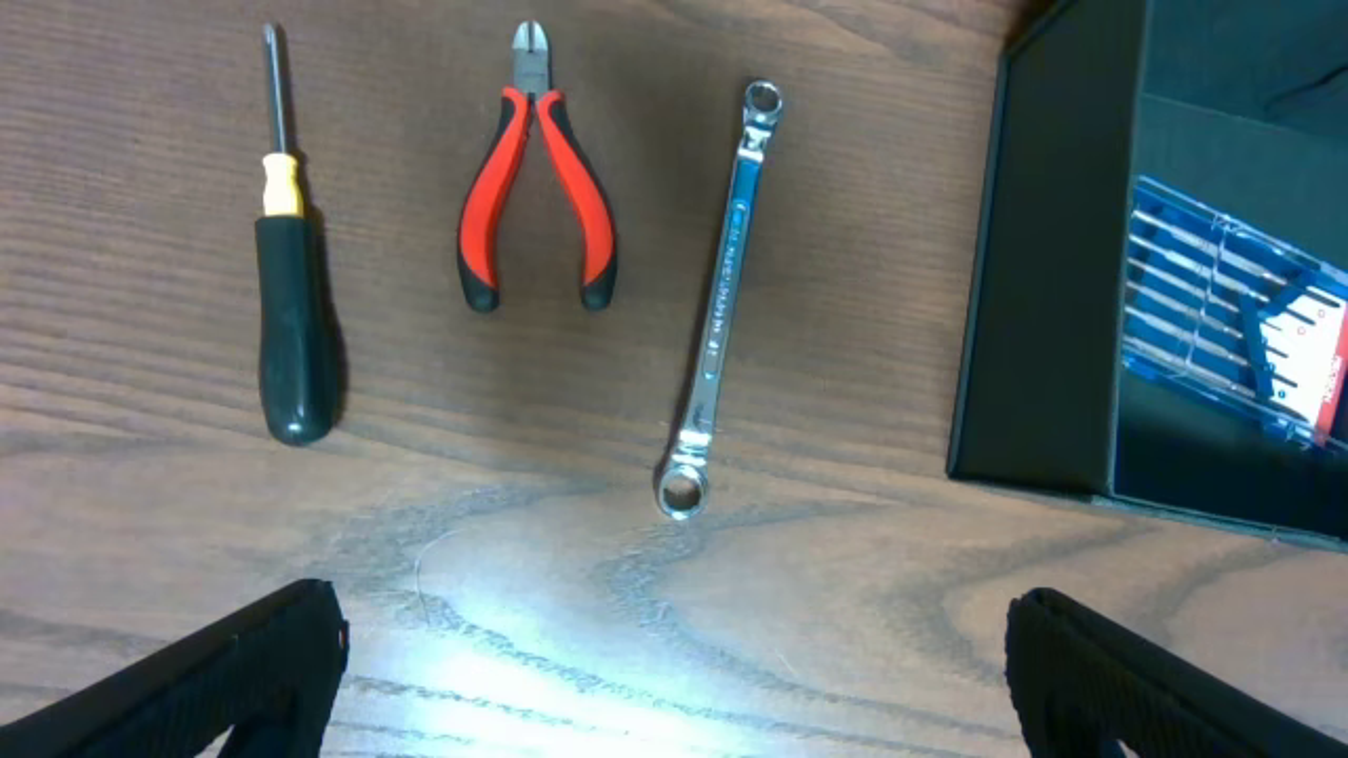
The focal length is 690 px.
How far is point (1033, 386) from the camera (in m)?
0.225
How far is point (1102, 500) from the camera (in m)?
0.190
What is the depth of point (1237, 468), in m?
0.279
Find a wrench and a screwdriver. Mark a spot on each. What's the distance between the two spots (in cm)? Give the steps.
Wrench: at (681, 485), depth ≈ 24.9 cm
Screwdriver: at (298, 361), depth ≈ 21.8 cm
Offset across the image ≈ 13.1 cm
Depth offset = 24.9 - 21.8 = 3.1 cm
Total distance = sqrt(offset across the image^2 + depth offset^2) = sqrt(13.1^2 + 3.1^2) = 13.5 cm
